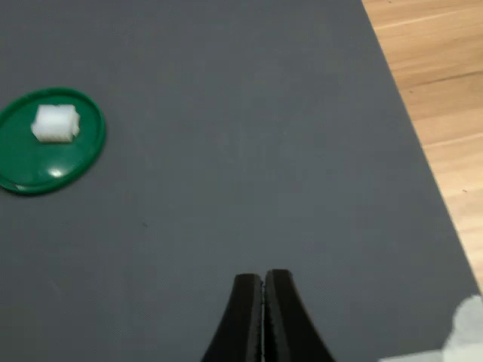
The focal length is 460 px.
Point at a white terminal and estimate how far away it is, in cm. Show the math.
Pixel: (56, 124)
Edges: (55, 105), (55, 142)
Apparent size = 142 − 105 = 37 px
Real size ≈ 2.7 cm
Distance = focal length × real size / apparent size = 460 × 2.7 / 37 = 33.6 cm
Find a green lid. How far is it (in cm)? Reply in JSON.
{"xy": [34, 167], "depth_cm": 32.2}
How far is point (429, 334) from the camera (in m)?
0.248
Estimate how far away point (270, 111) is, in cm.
32.7
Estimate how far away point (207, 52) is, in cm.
35.8
